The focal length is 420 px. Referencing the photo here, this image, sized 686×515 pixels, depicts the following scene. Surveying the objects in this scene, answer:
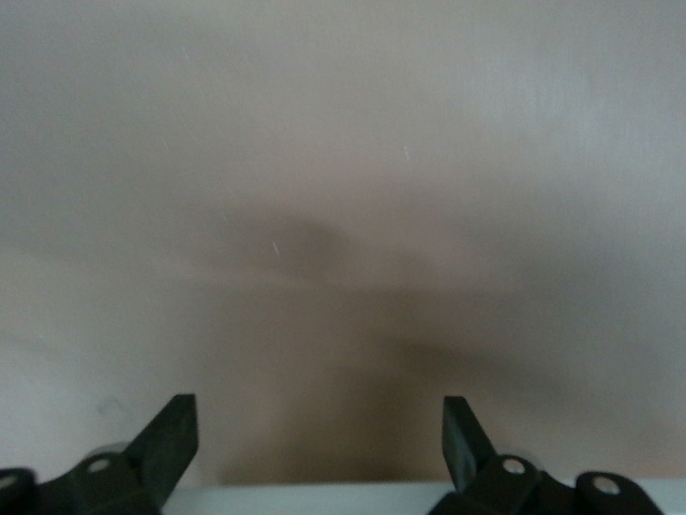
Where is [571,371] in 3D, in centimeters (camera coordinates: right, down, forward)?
(16.1, 7.8, 29.4)

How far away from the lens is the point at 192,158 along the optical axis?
23.3 centimetres

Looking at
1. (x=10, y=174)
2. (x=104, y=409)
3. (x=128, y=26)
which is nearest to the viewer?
(x=128, y=26)

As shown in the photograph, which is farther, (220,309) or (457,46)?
(220,309)

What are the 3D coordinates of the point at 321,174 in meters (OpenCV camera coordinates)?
(-0.014, -0.050, 0.237)

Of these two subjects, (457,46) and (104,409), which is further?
(104,409)

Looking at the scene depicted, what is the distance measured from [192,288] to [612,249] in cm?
26.6

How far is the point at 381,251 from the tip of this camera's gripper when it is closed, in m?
0.119

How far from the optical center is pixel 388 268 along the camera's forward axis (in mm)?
261

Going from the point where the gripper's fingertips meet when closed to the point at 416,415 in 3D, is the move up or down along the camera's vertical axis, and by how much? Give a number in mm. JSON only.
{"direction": "down", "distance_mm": 52}

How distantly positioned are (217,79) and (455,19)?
126 millimetres

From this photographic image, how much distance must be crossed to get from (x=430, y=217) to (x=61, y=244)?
0.738 feet

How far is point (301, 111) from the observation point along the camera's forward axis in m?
0.223

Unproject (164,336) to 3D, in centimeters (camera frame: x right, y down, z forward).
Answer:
(-12.3, 5.0, 27.9)

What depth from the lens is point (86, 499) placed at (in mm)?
91

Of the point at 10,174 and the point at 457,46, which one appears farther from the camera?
the point at 10,174

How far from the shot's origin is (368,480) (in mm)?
334

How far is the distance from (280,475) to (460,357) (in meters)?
0.175

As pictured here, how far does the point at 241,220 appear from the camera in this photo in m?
0.247

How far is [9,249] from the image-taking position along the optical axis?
9.97 inches

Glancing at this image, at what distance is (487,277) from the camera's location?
264 millimetres

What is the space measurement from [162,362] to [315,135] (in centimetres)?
18.7

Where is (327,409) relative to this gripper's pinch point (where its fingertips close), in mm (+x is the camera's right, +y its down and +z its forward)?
(-4, 46, 141)

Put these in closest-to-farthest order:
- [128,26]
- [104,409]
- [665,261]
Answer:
[128,26] → [665,261] → [104,409]

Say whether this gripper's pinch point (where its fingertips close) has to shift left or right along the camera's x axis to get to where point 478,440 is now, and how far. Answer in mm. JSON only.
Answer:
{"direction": "right", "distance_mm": 49}

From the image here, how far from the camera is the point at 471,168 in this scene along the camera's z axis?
23.7 centimetres

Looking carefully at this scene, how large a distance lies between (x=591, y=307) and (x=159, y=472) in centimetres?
26.7
